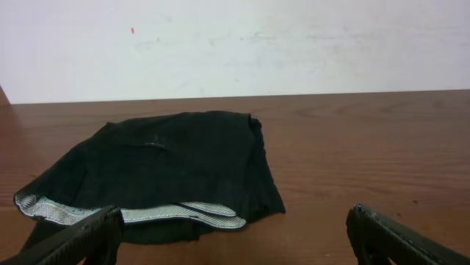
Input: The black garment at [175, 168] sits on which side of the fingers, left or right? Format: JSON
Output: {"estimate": "left"}
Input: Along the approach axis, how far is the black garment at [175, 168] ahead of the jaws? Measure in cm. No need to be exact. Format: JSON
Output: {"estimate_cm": 17}
